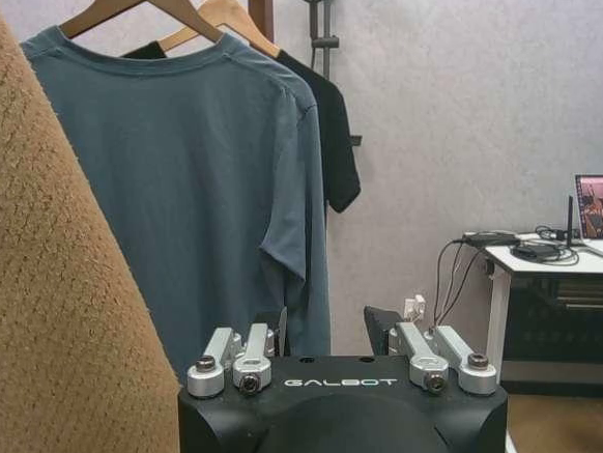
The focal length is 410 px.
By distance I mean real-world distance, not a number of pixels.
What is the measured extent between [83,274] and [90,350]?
0.108 feet

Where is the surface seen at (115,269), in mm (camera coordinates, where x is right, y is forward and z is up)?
(-86, 190, -20)

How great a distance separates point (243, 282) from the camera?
0.606m

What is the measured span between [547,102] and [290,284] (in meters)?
1.495

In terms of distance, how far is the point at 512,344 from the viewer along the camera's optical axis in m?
1.585

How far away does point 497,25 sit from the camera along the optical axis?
154.4 cm

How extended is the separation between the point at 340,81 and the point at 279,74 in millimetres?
1143

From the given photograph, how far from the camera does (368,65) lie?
5.301 feet

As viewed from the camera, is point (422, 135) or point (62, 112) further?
point (422, 135)

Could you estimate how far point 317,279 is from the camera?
610 mm

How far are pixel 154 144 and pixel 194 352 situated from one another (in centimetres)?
30.1

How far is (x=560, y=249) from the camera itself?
1.338 m

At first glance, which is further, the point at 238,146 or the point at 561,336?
the point at 561,336

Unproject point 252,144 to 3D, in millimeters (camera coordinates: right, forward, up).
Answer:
(-69, 575, 115)

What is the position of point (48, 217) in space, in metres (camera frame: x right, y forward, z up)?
(-0.104, 0.168, 0.004)

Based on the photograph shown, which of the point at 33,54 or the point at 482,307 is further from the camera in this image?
the point at 482,307

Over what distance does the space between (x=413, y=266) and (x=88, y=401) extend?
1.692m

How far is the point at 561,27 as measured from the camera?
60.05 inches

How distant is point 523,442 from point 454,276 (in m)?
0.673

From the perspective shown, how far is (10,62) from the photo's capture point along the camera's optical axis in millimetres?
167

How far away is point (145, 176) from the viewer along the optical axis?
0.554 meters
